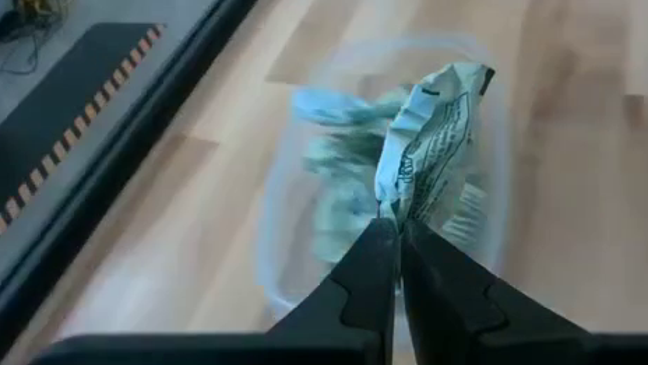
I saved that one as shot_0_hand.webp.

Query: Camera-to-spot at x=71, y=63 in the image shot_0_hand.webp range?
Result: 2.087 m.
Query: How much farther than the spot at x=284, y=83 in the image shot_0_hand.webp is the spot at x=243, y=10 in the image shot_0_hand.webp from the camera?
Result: Around 0.055 m deeper.
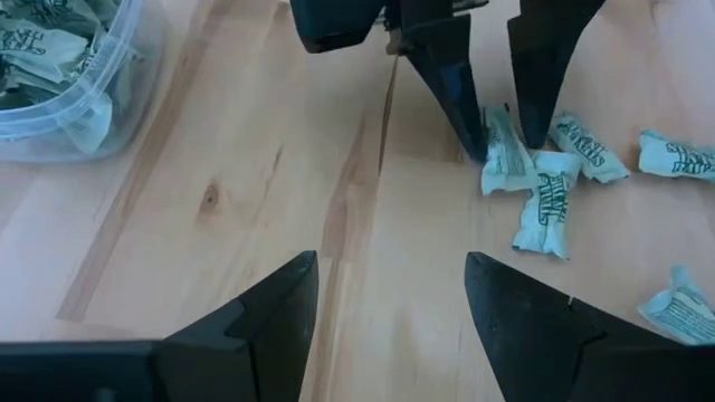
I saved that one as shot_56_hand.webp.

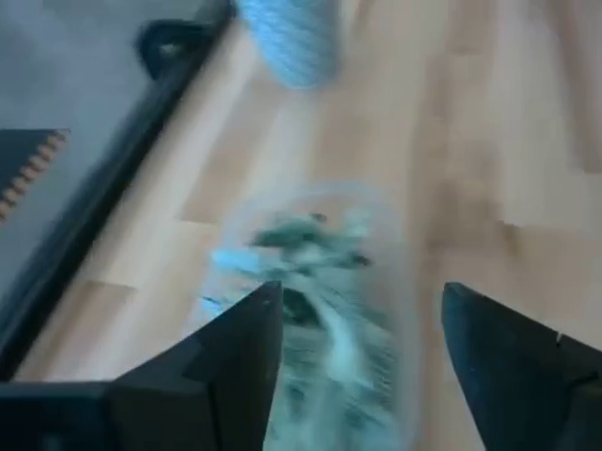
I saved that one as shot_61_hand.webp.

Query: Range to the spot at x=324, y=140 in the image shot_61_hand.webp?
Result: 0.308 m, roughly.
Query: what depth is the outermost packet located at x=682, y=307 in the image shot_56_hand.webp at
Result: Looks like 0.158 m.
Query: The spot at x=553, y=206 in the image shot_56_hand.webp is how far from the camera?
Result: It's 0.177 m away.
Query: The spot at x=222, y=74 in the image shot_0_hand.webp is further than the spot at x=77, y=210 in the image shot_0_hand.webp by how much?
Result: 0.055 m, approximately.
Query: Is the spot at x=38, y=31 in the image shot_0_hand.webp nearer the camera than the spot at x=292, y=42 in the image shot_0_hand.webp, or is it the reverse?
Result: The spot at x=292, y=42 in the image shot_0_hand.webp is closer.
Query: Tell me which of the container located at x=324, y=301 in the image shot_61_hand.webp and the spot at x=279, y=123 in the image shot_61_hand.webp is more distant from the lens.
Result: The spot at x=279, y=123 in the image shot_61_hand.webp lies farther out.
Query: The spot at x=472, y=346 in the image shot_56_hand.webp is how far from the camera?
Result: Somewhere near 0.157 m.
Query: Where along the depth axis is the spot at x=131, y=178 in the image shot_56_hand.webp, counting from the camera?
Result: Depth: 0.186 m.
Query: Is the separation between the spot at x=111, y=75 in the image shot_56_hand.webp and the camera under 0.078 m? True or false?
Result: False.
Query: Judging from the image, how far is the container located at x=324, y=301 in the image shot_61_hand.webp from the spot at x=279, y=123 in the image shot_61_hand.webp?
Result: approx 0.192 m
